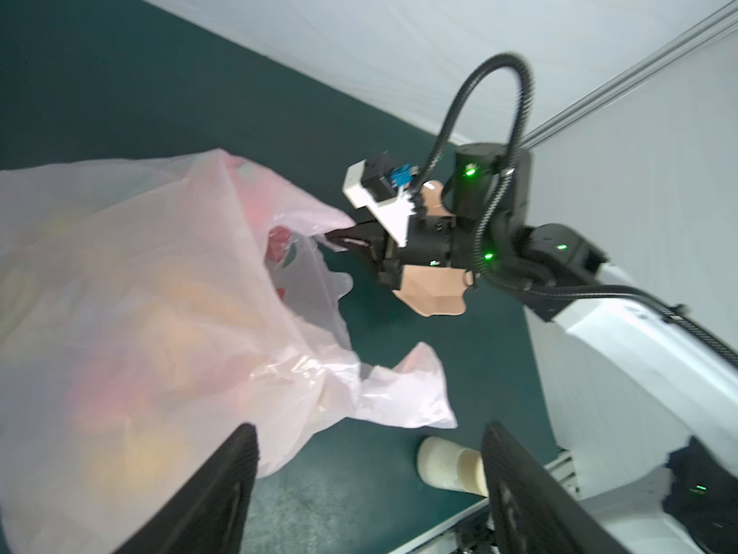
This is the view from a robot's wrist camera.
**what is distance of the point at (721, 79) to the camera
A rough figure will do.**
The depth is 0.54 m.

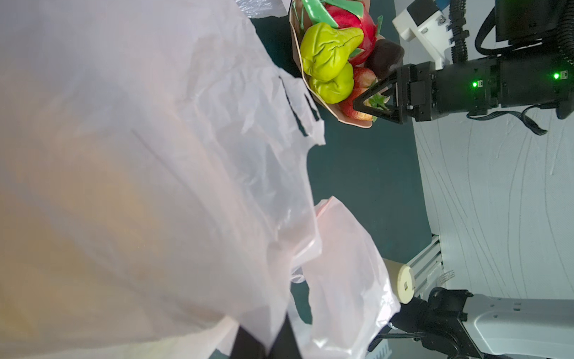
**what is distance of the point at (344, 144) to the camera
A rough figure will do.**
The depth is 0.46 m.

